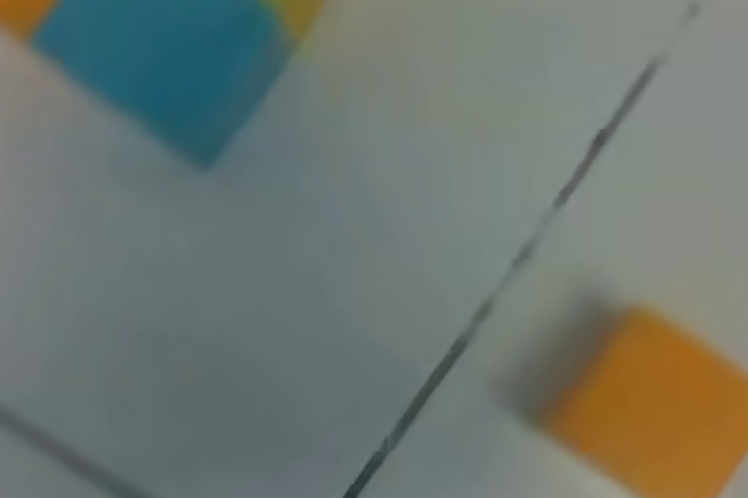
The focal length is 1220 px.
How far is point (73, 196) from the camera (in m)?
0.342
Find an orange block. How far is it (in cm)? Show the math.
Location: (664, 416)
Edges: (593, 365), (736, 466)
Size in pixels = √((736 − 593)² + (466 − 365)²) = 175 px
Physical size ≈ 4.3 cm
Depth = focal length × physical size ÷ size in pixels = 1220 × 4.3 ÷ 175 = 30.0 cm
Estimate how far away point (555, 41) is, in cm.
34.5
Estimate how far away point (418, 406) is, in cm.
34.0
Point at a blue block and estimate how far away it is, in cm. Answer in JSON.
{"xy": [154, 31], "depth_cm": 31.4}
